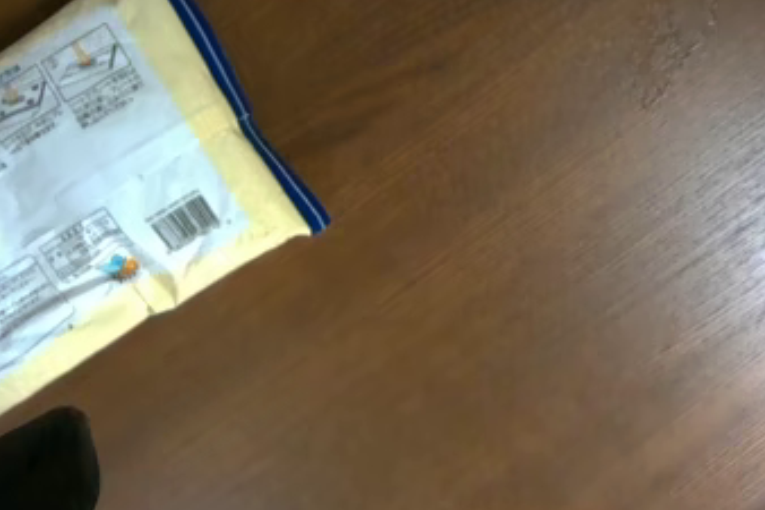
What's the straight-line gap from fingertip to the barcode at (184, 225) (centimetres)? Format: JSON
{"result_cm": 24.3}
